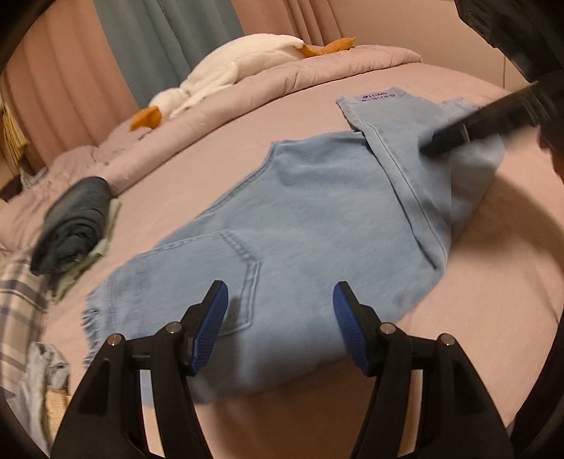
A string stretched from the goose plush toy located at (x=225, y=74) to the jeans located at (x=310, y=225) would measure 627 mm.
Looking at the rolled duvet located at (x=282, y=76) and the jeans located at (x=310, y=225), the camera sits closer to the jeans.
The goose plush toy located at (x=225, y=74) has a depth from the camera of 526 mm.
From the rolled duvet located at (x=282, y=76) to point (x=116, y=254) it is 548 mm.
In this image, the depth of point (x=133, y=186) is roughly 425 mm.
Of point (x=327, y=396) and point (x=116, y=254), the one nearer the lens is point (x=327, y=396).
